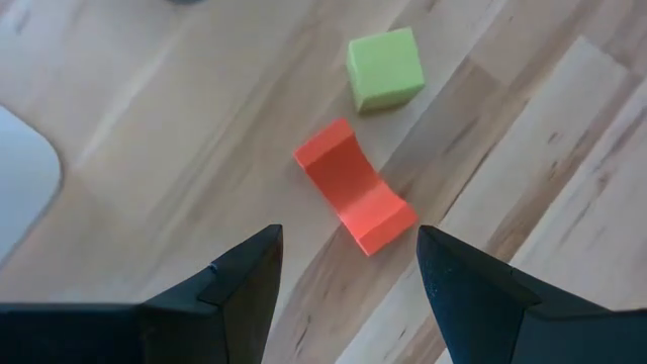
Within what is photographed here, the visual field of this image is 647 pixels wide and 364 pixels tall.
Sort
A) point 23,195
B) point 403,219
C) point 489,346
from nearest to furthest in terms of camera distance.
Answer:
point 489,346, point 403,219, point 23,195

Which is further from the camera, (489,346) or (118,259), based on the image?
(118,259)

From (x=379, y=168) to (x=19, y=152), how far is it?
20.0 cm

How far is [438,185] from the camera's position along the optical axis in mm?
182

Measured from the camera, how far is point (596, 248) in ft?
0.595

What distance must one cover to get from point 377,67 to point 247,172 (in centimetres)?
8.8

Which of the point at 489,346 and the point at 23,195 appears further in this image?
the point at 23,195

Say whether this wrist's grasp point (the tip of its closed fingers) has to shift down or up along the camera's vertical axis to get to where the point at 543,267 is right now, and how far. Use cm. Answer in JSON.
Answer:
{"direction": "down", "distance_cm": 2.7}

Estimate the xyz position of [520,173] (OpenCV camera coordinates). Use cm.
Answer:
(10.9, -0.7, 18.2)

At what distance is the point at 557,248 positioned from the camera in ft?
0.595

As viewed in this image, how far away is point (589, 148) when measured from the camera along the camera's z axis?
182mm

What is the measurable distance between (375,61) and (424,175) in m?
0.068

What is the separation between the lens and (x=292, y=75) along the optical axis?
0.602ft

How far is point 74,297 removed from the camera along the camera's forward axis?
0.181 m

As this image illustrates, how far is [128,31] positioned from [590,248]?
28.7 cm

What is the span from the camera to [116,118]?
0.183 metres

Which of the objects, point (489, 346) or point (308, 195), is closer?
point (489, 346)

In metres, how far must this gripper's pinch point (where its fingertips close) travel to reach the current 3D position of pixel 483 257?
0.040

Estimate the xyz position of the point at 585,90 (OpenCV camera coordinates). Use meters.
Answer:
(0.147, -0.053, 0.183)

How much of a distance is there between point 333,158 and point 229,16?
0.104m

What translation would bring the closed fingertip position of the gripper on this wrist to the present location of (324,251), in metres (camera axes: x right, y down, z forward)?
(-0.011, 0.018, 0.072)

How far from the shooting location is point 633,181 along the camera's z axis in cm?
18.2

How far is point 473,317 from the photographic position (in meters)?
0.076

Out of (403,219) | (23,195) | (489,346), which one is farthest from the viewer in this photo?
(23,195)

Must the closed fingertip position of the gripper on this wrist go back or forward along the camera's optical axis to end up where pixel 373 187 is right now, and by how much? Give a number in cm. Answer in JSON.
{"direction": "forward", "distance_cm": 5.9}

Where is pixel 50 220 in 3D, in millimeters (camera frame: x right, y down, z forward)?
(-154, 20, 181)

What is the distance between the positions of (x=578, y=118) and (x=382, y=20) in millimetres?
124
